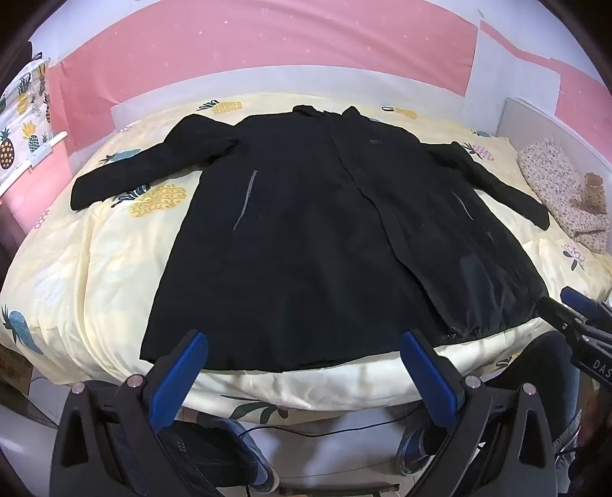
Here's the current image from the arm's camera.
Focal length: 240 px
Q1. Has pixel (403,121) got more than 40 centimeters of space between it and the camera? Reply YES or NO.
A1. YES

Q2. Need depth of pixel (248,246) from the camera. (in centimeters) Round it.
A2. 24 centimeters

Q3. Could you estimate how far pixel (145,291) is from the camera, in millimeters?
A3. 219 millimeters

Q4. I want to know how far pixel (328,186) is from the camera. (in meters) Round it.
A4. 0.32 meters

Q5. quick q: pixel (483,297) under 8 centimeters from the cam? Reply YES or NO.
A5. NO

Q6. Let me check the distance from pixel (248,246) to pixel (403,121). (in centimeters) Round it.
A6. 86 centimeters

